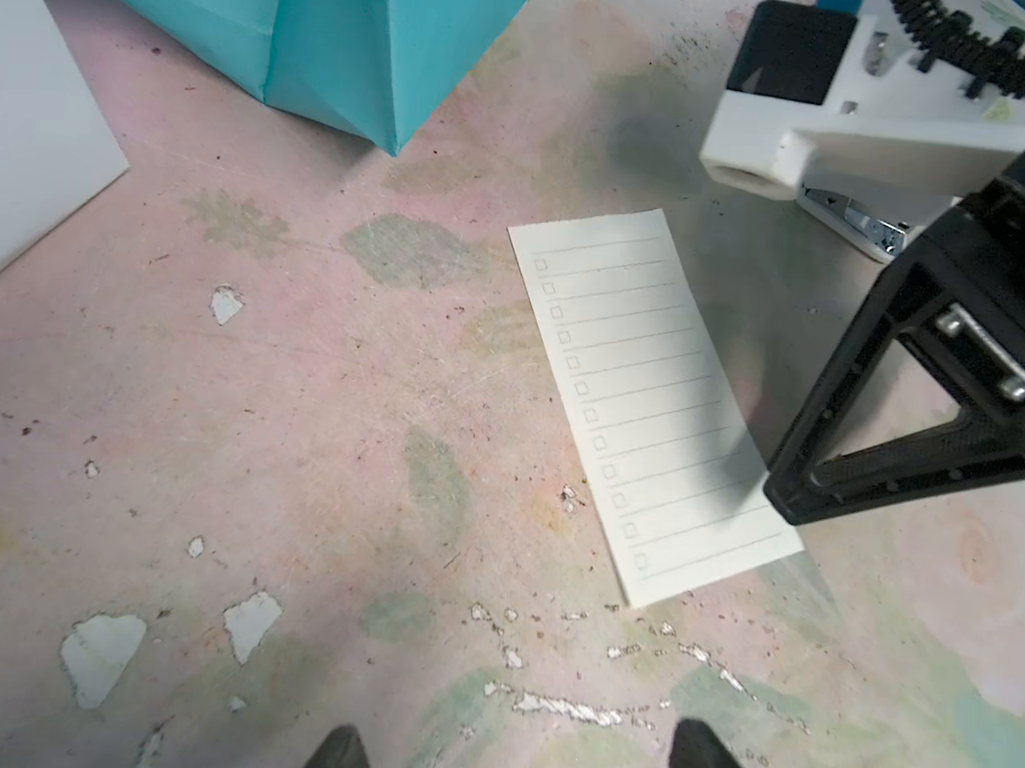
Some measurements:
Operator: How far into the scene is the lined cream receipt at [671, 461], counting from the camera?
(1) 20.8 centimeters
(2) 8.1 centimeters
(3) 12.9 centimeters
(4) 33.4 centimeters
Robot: (1) 20.8 centimeters
